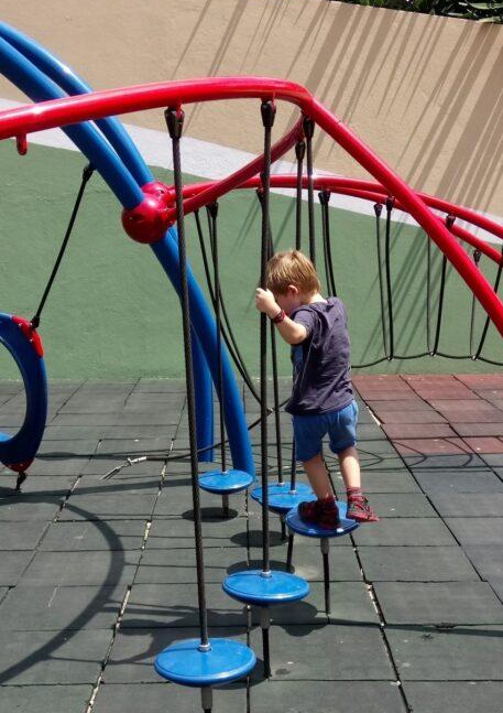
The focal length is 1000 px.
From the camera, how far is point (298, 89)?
3695 mm

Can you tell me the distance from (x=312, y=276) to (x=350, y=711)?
163cm

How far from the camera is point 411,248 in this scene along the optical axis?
8.82m

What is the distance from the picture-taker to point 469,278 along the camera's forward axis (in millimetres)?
3766

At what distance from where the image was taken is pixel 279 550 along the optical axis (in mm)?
4526

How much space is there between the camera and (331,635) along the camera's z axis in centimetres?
358

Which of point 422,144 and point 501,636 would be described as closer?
point 501,636

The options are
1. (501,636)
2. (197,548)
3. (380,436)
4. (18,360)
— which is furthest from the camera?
(380,436)

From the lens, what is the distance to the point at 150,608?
3.87m

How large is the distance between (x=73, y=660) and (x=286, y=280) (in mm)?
1586

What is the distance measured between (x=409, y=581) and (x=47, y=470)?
8.69ft

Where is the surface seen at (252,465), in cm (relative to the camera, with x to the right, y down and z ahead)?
(1, 58, 529)

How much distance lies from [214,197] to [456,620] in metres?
2.03

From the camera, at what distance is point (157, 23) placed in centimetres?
858

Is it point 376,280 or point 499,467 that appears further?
point 376,280

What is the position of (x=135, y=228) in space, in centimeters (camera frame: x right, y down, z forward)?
(-53, -59, 466)

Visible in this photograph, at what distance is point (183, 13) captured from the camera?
8580 millimetres

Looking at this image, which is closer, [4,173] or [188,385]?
[188,385]

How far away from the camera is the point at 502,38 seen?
344 inches

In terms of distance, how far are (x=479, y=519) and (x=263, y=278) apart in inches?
80.1

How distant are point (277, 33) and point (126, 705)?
22.2 ft

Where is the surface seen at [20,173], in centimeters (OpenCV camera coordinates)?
(-198, -156, 864)

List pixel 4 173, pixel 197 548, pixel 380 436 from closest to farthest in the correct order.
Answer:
pixel 197 548 < pixel 380 436 < pixel 4 173
